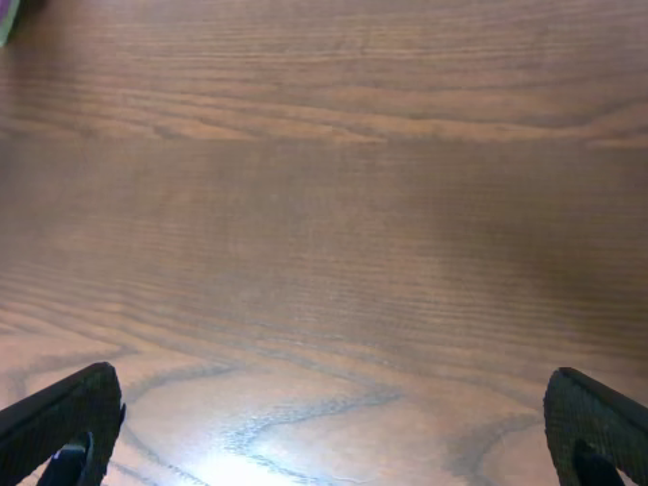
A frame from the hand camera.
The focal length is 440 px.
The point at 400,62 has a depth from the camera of 14 in.
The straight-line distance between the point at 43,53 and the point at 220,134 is 10 in.
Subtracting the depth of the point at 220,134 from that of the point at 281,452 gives -4 in.
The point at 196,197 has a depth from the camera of 14 in.
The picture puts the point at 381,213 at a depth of 12 in.
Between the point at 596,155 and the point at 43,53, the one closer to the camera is the point at 596,155.
